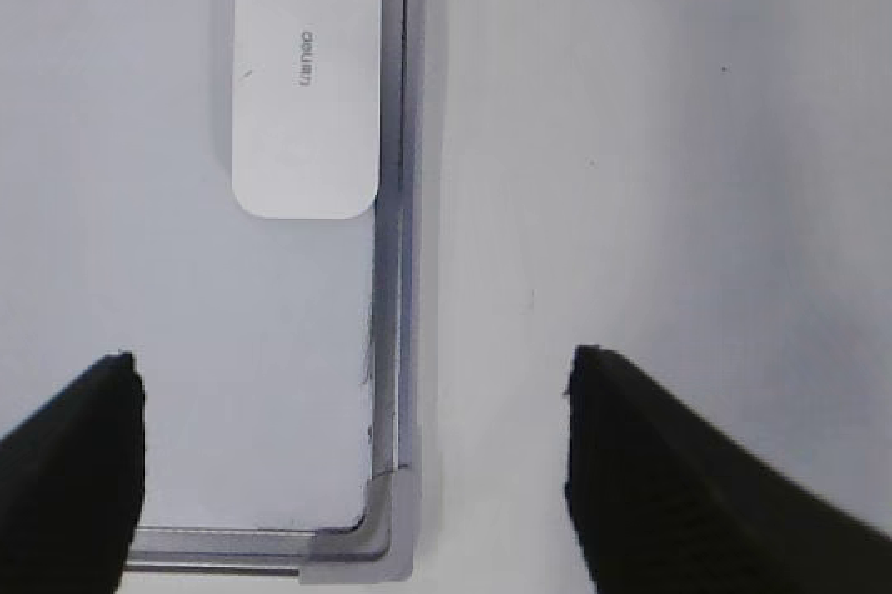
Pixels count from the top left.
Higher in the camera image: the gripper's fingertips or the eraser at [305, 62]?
The eraser at [305, 62].
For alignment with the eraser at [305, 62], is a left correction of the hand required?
Yes.
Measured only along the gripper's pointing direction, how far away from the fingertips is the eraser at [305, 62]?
25.0 centimeters.
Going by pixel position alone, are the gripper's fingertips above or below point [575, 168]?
Below.
